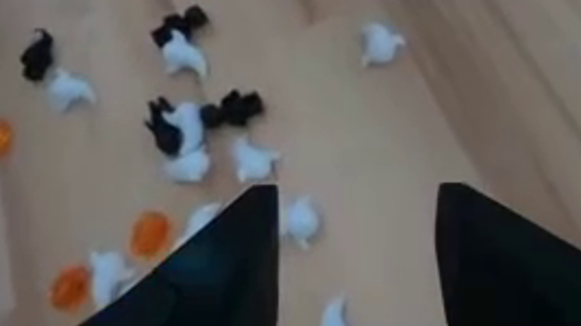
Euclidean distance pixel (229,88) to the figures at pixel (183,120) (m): 0.033
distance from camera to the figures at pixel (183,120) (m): 0.396
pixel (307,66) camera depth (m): 0.396
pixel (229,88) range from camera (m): 0.407
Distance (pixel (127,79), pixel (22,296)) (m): 0.137
